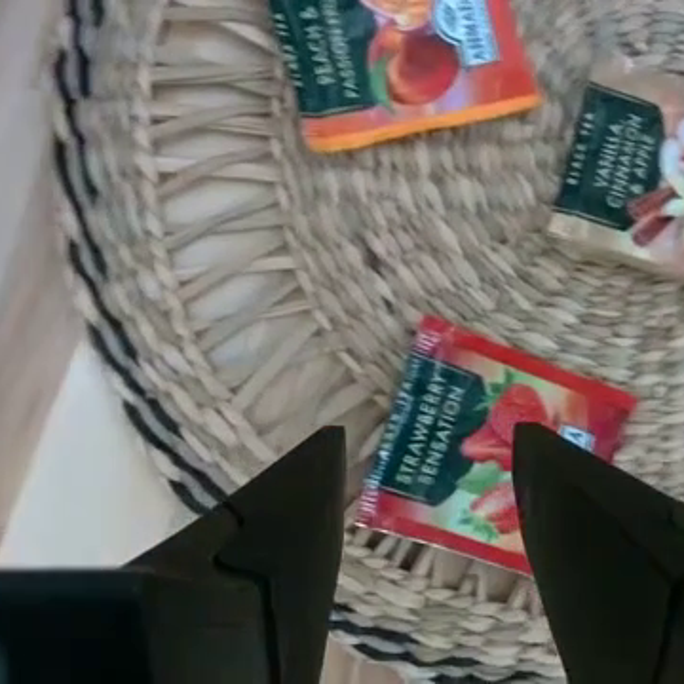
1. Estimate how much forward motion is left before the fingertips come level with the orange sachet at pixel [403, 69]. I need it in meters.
0.108 m.
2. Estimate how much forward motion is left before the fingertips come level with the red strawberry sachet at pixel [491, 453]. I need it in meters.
0.074 m.
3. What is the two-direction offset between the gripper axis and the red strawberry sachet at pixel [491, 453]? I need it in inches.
Right 1.0 in, down 1.6 in.
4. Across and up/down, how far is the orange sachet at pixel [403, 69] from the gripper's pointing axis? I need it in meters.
Left 0.003 m, up 0.072 m.
